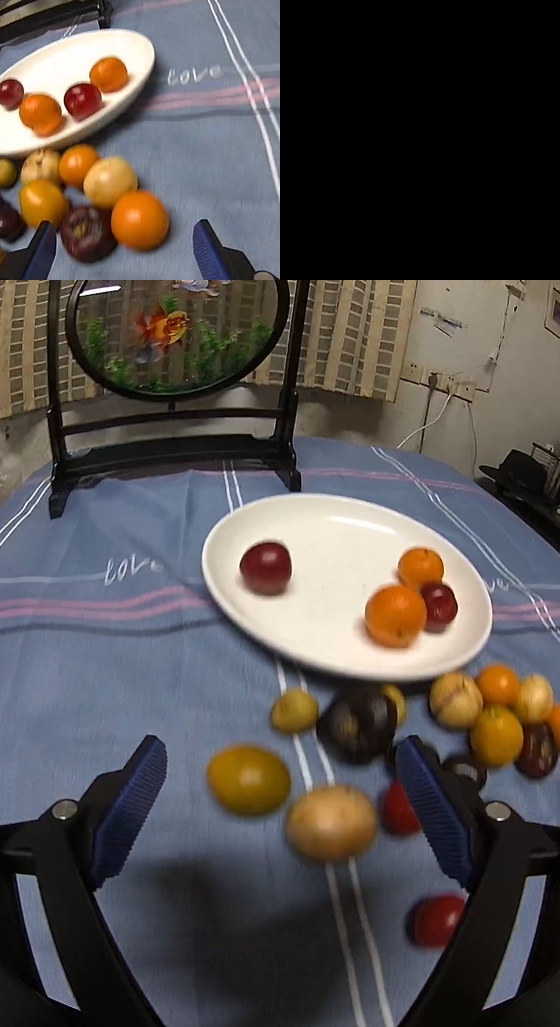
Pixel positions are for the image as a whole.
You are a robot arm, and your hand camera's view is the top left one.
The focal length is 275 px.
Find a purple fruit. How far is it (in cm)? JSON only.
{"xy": [87, 233], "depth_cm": 17.9}
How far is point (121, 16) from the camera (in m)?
0.515
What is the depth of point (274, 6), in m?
0.366
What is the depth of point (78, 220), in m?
0.186
